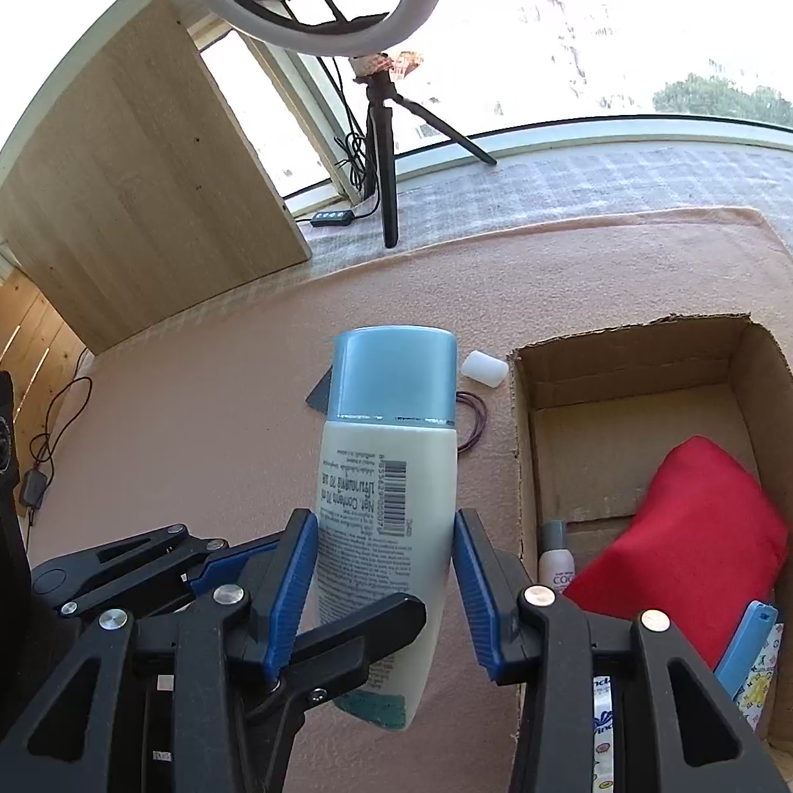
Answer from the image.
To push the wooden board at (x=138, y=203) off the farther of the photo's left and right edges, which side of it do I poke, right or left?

left

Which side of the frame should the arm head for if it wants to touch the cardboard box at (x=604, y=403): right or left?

right

